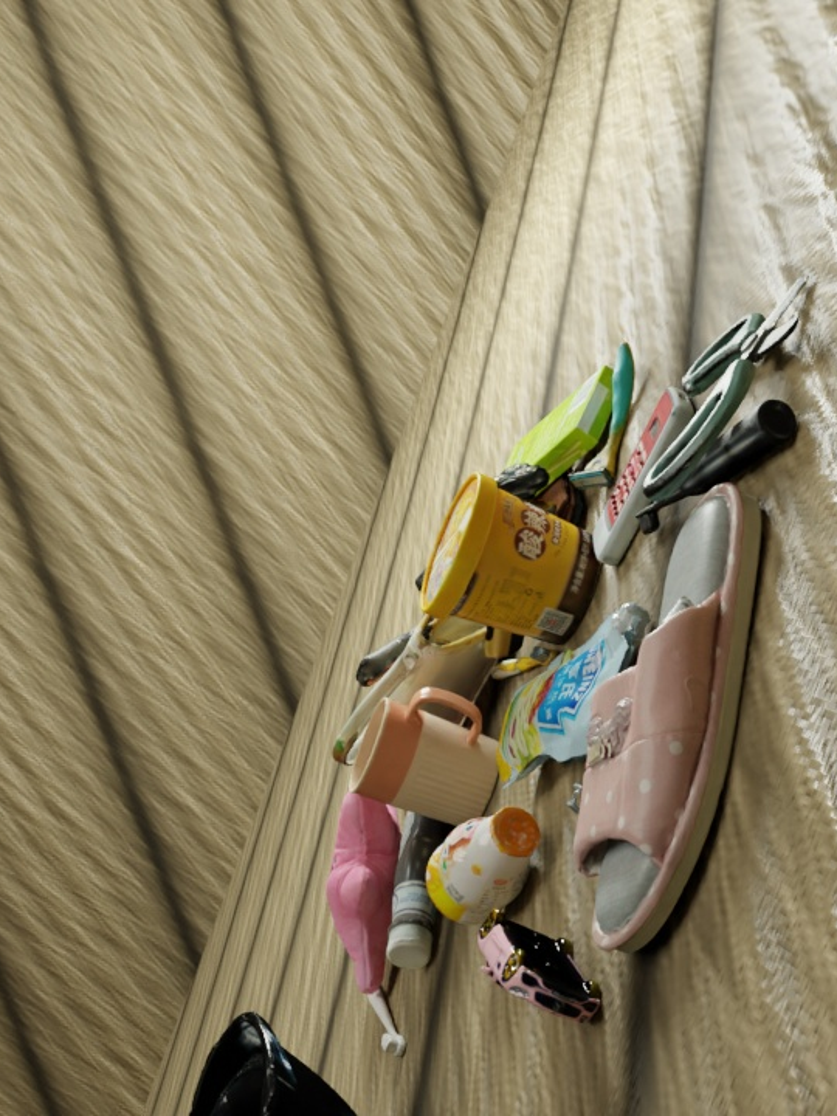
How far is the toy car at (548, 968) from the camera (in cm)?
80.9
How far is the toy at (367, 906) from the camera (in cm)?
129.7
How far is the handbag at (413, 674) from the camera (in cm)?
128.1
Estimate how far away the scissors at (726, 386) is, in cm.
90.7
